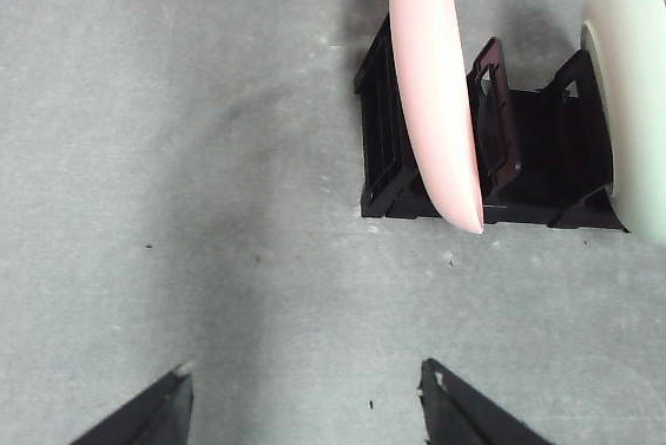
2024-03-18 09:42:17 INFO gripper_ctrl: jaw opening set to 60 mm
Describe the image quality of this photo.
The image is somewhat grainy and soft, but the main objects are clear enough to make out.

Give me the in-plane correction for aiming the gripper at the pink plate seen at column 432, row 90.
Right by 62 millimetres / up by 51 millimetres

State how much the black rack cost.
Can't tell from the photo.

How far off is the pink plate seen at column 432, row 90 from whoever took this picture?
274 millimetres

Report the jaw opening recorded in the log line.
60 mm

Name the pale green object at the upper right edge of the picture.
Part of a plate or shallow dish

